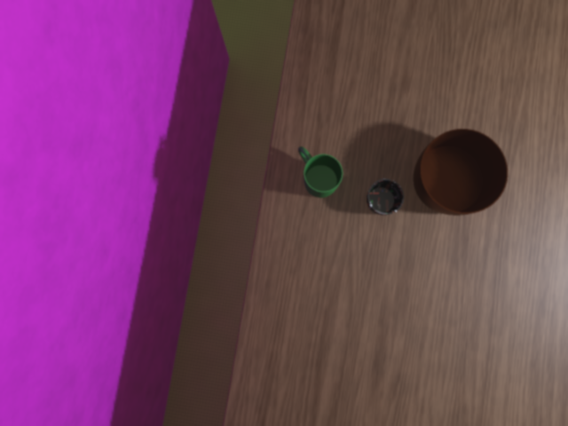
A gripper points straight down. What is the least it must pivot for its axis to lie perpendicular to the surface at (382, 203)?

around 0 deg

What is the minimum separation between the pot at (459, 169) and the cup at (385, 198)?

around 3.0cm

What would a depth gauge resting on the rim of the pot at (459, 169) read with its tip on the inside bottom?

around 8.3cm

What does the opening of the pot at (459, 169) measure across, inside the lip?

around 15.4cm

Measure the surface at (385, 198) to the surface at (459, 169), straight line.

around 15.9cm

